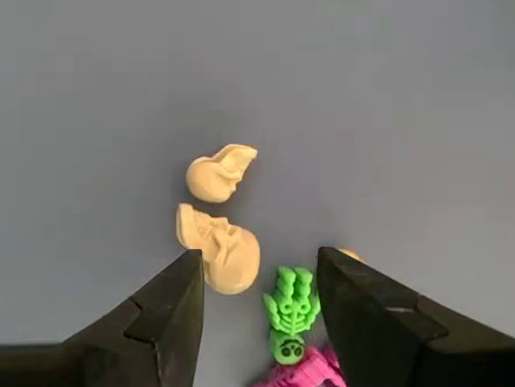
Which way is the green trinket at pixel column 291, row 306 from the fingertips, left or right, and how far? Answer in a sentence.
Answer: Laterally, the green trinket at pixel column 291, row 306 lies away from the gripper tips by 1.6 cm right.
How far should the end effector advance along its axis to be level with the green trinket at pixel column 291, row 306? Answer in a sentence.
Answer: The gripper's remaining advance to be level with the green trinket at pixel column 291, row 306 is 2.0 cm.
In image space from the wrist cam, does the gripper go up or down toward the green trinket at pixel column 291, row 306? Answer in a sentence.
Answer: To be aimed dead at the green trinket at pixel column 291, row 306, I should move in my camera view down.
